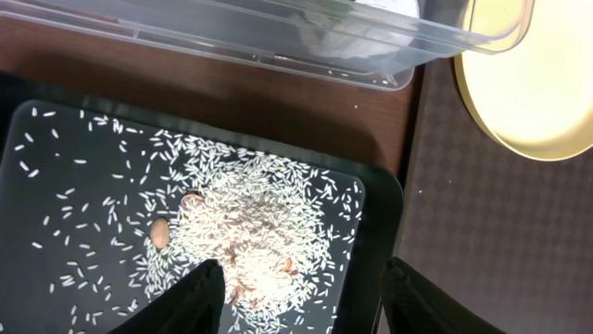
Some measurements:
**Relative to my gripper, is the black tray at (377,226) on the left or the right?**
right

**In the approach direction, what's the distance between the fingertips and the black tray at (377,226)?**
0.120 m

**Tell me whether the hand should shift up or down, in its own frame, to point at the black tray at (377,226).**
down

